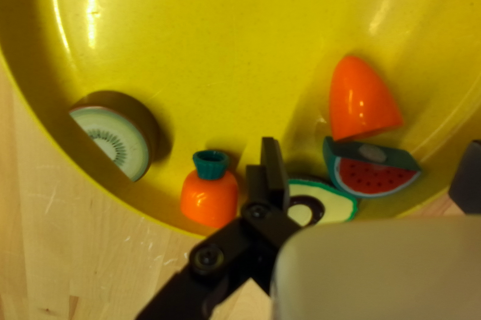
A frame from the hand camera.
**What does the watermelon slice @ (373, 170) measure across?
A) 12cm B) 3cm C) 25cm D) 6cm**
B

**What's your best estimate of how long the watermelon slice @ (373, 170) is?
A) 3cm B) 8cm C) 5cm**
C

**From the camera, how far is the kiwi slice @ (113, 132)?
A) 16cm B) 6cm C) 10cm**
A

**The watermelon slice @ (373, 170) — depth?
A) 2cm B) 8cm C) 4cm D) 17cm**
D

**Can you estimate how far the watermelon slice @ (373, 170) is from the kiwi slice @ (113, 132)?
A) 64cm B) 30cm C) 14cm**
C

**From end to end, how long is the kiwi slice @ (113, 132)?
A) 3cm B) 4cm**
B

